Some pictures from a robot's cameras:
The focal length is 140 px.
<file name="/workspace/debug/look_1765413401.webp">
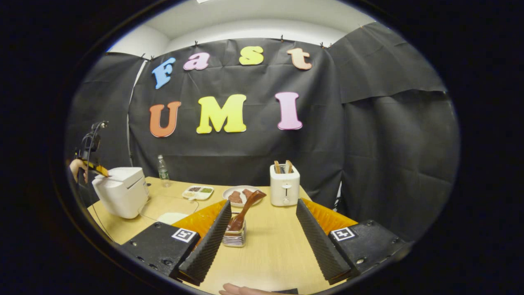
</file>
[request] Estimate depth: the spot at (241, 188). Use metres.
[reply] 0.683 metres
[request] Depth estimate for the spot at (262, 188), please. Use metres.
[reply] 0.699 metres
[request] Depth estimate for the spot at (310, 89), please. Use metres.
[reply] 0.838 metres
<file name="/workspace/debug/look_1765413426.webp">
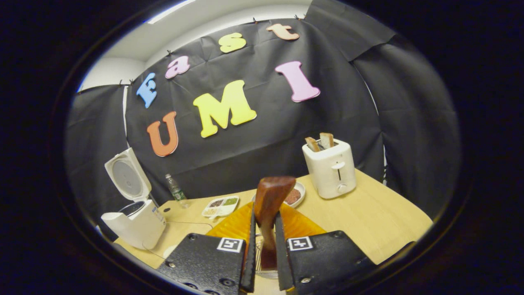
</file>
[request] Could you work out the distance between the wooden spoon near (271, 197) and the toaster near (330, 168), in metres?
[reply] 0.283 metres
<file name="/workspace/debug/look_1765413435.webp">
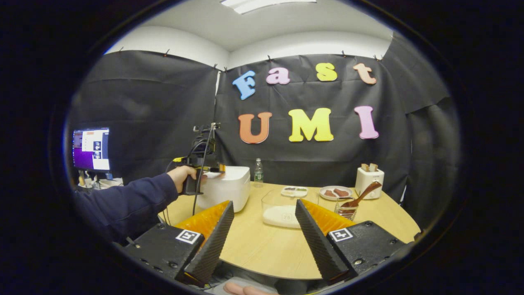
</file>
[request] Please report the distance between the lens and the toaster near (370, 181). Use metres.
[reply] 0.486 metres
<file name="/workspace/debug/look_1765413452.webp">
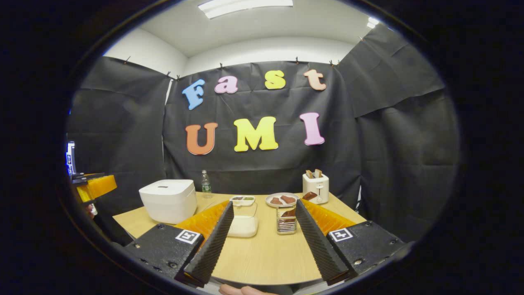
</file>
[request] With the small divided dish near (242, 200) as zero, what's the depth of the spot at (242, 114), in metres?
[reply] 0.330 metres
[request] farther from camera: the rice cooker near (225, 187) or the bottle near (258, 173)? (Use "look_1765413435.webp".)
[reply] the bottle
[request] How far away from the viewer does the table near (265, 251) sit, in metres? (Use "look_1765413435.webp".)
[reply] 0.265 metres
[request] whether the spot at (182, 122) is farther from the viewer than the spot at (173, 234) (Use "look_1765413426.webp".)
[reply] yep
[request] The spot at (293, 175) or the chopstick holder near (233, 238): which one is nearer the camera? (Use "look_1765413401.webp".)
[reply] the chopstick holder near (233, 238)
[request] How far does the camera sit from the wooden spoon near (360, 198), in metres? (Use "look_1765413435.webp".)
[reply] 0.304 metres
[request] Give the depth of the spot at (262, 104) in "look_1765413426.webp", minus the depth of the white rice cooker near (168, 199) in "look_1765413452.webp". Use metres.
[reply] 0.294 metres
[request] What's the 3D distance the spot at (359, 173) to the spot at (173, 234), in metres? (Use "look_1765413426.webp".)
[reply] 0.751 metres
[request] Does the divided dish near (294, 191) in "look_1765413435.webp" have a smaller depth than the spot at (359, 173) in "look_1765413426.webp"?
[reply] nope
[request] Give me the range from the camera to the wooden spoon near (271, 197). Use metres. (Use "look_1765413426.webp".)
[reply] 0.095 metres
